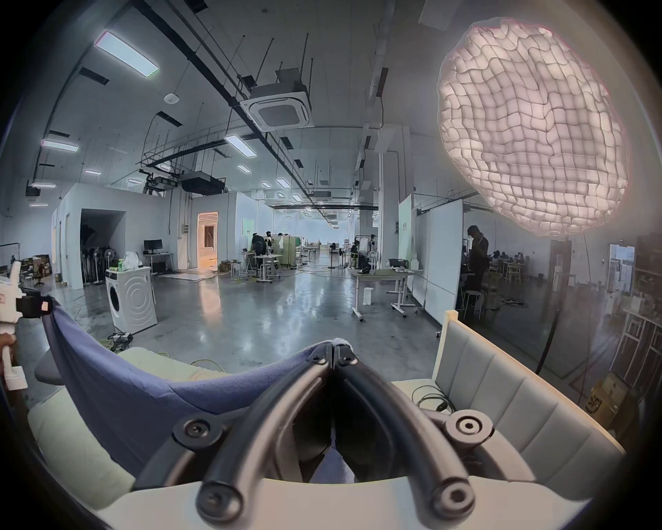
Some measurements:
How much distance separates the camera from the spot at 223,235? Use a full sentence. Looking through the camera, the spot at 223,235 is about 258.7 inches away.
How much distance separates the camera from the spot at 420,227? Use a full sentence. Looking through the camera, the spot at 420,227 is about 143.1 inches away.
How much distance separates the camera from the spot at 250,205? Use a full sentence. Looking through the camera, the spot at 250,205 is about 281.5 inches away.
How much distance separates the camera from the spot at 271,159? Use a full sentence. Looking through the camera, the spot at 271,159 is about 251.6 inches away.
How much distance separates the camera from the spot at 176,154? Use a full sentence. Looking through the camera, the spot at 176,154 is about 153.0 inches away.
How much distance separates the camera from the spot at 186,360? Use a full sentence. Looking through the camera, the spot at 186,360 is about 59.7 inches away.
